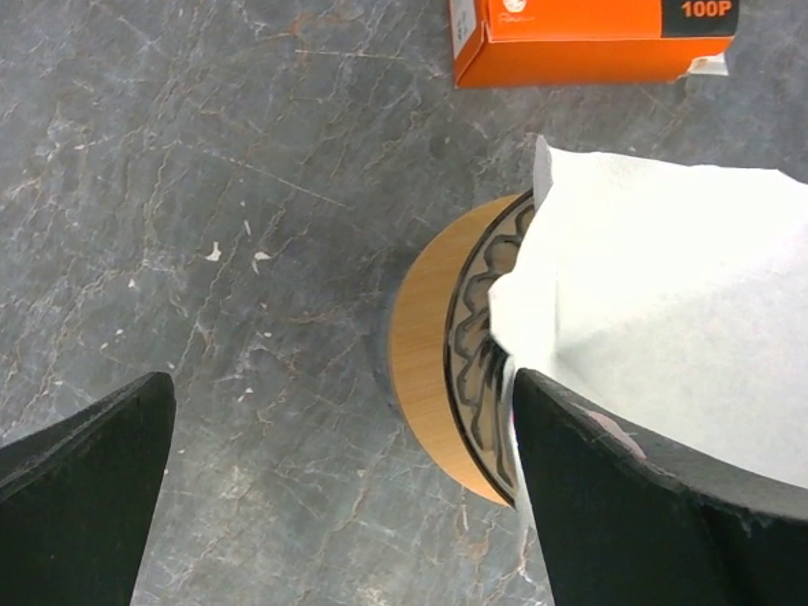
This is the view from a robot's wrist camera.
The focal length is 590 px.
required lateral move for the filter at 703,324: right
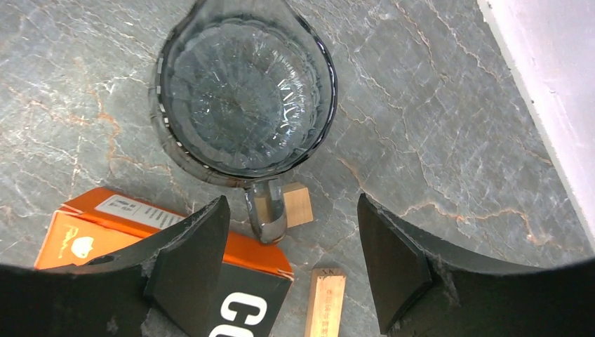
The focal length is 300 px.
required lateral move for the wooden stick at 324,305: right
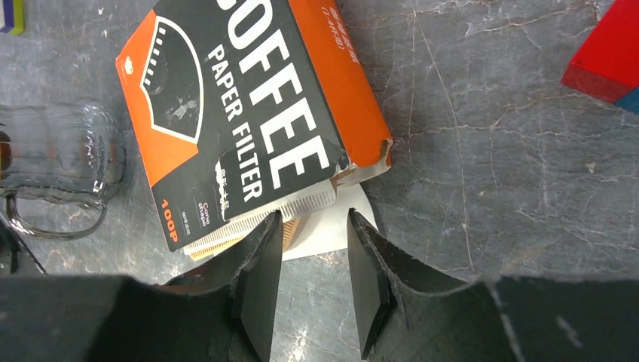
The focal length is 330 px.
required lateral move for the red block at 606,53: right
